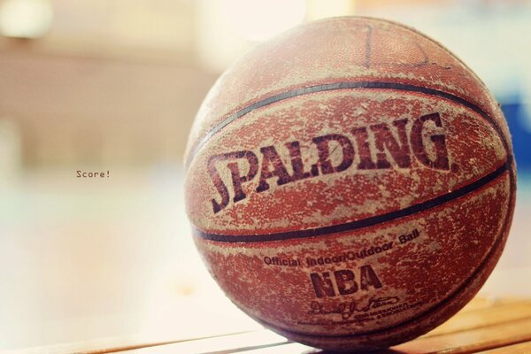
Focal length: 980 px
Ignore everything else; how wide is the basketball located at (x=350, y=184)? About 239 mm.
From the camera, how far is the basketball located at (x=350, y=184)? Roughly 677 mm.
